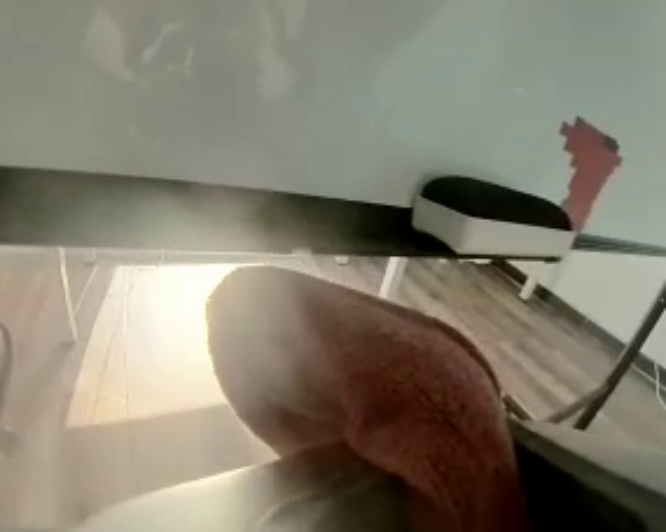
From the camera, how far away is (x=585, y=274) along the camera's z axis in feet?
6.040

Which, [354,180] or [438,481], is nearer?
[438,481]

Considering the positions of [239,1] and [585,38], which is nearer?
[239,1]

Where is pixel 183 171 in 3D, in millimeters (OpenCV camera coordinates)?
(-68, -41, 162)

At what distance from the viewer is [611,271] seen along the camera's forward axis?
169.5cm

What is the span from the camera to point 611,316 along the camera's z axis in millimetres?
1715

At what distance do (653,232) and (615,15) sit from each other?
37.2 centimetres

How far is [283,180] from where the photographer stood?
0.180m

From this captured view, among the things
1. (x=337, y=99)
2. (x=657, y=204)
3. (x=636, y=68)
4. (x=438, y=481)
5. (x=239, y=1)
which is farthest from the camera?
(x=657, y=204)

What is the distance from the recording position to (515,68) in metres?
0.181

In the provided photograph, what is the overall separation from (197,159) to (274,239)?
54mm

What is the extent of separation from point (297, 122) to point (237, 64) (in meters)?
0.038

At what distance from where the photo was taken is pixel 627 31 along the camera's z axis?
183 mm

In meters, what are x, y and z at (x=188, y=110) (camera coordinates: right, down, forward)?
(-0.065, -0.064, 0.149)

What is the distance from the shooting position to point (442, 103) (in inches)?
7.17

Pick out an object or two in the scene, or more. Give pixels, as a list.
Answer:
- cloth (370, 386)

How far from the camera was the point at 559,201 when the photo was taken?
0.262 m

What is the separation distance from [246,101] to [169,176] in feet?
0.154
